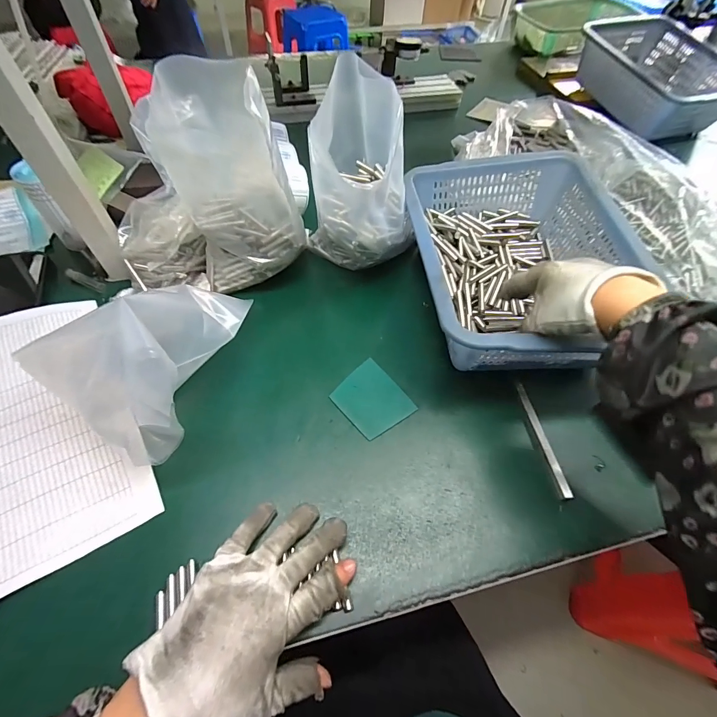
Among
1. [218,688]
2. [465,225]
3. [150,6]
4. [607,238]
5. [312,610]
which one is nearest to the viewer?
[218,688]

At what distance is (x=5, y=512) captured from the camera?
0.299m

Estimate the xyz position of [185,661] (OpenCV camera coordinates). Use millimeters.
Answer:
(-109, 189, 219)

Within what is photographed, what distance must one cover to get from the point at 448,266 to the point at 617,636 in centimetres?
89.1

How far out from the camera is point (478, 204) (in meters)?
0.511

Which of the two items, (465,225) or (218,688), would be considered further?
(465,225)

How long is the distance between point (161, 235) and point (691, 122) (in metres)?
1.087

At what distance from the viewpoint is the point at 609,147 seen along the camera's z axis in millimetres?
628

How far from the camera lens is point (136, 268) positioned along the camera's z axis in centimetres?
43.8

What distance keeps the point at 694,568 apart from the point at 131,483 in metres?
0.418

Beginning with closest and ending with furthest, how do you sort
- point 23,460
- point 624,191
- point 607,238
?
point 23,460
point 607,238
point 624,191

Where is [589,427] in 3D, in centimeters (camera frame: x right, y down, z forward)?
(23.4, 7.0, 36.6)

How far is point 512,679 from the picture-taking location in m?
0.843

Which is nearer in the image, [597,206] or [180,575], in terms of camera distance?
[180,575]

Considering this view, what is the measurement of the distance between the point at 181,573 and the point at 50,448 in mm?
182

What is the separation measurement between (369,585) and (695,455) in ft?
0.769

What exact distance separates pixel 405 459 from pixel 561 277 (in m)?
0.206

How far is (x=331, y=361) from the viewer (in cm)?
55.4

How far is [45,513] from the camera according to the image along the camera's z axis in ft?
0.991

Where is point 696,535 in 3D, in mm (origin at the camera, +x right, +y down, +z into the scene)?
(192, 100, 205)

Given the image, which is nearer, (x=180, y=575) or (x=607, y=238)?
(x=180, y=575)

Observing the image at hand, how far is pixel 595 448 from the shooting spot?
1.169 ft

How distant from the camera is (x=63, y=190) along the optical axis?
0.373m
